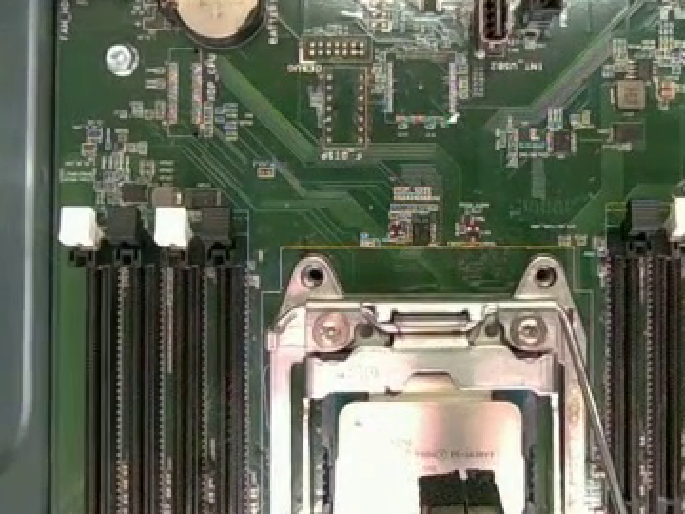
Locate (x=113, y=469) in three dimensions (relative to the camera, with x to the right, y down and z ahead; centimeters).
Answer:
(-5.4, 5.0, 18.8)

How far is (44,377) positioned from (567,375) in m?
0.124

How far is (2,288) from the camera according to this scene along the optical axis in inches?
6.78

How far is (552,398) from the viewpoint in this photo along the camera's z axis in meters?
0.177

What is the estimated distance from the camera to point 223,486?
187 millimetres

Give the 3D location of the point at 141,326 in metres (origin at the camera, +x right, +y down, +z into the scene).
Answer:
(-0.047, 0.016, 0.185)

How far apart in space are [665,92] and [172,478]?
15.0 centimetres

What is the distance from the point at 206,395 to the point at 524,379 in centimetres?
7.5

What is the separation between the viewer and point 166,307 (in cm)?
18.4

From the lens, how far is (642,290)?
0.176 metres

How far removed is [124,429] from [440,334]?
0.078 meters

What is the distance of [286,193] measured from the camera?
0.603 ft

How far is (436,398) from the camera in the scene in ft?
0.579

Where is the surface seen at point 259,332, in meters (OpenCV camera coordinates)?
(-0.019, 0.018, 0.185)

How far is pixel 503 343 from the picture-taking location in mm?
178

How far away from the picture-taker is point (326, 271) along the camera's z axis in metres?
0.183

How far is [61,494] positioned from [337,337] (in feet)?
0.249
